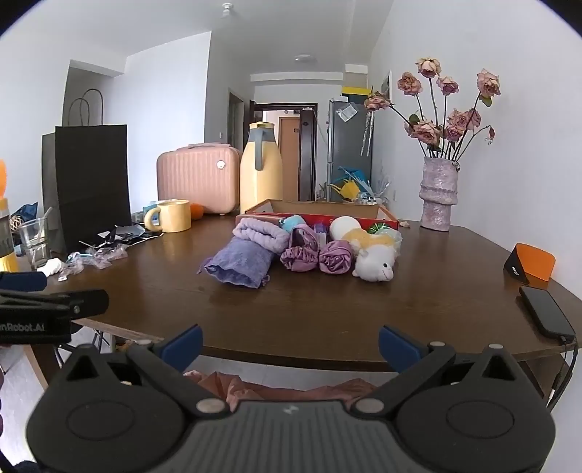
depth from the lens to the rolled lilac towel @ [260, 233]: 46.3 centimeters
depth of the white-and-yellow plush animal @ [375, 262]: 39.8 centimeters
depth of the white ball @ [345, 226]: 51.3 centimeters
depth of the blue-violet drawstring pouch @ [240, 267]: 38.4 centimeters
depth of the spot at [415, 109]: 147.7 centimeters
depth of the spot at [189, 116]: 269.3 centimeters
